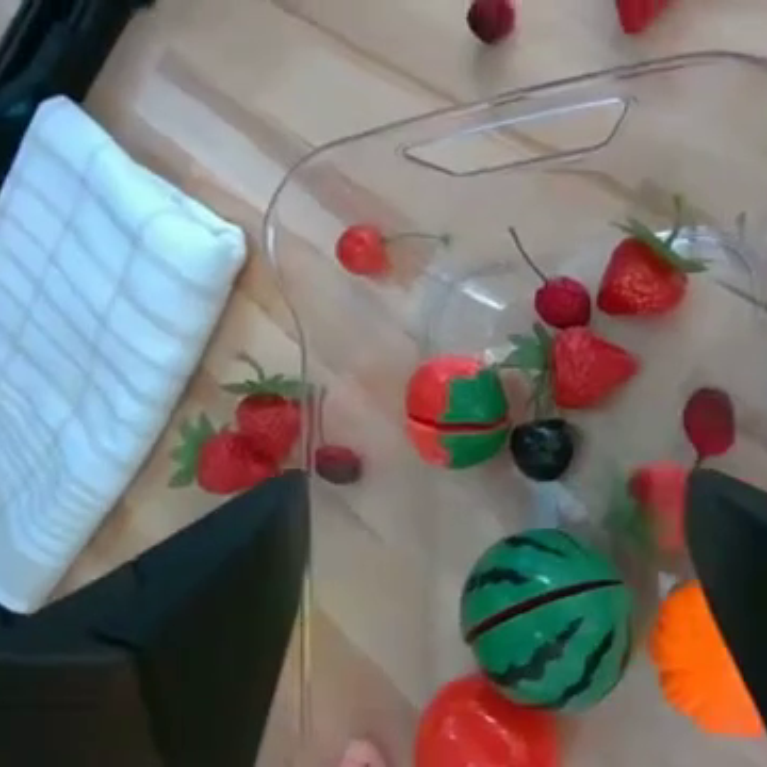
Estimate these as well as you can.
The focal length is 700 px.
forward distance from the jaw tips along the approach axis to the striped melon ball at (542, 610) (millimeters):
91
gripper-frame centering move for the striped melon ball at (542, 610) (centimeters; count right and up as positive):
2, -10
